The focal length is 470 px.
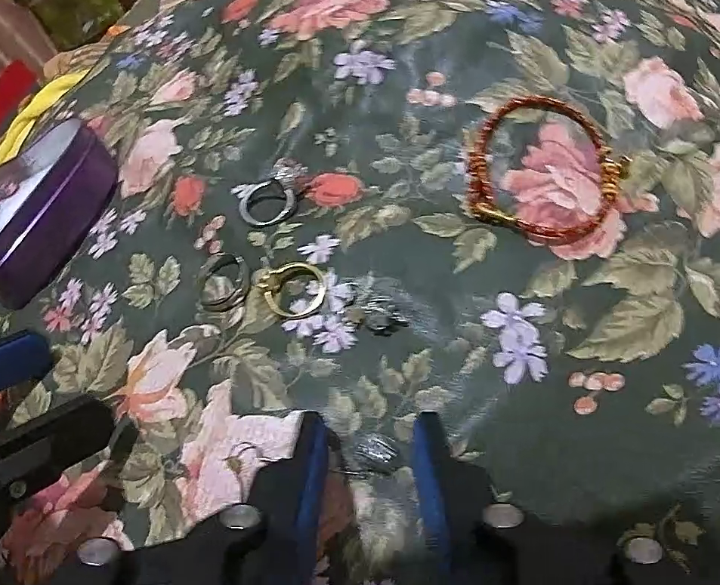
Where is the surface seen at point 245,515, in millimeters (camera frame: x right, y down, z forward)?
(-21, 40, 76)

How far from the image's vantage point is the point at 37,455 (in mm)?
100

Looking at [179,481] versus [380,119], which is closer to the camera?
[179,481]

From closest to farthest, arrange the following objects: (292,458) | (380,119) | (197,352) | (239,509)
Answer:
(239,509) → (292,458) → (197,352) → (380,119)

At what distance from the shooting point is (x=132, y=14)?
0.91 meters

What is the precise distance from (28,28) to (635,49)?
190.6cm

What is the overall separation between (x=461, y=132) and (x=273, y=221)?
80 mm

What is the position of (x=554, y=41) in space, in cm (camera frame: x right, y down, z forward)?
(8.5, -11.1, 17.0)

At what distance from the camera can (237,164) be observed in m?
0.20

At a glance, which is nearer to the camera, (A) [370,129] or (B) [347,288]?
(B) [347,288]

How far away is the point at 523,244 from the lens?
15.0 cm

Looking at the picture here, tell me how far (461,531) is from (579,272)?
96 mm

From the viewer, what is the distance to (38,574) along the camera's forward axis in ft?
0.35

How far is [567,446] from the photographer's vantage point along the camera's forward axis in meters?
0.10

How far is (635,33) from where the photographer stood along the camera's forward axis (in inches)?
6.30

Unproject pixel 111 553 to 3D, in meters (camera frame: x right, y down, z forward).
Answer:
(-0.042, 0.044, 0.062)

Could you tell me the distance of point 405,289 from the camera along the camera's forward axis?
0.484 feet

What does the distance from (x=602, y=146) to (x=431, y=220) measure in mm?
73

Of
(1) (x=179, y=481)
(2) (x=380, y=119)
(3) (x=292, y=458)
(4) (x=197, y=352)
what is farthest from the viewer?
(2) (x=380, y=119)

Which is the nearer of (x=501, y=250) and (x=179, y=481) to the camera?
(x=179, y=481)

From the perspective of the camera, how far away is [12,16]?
43.99 inches

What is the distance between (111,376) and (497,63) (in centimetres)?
19.5

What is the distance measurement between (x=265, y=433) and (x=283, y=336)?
0.106 feet
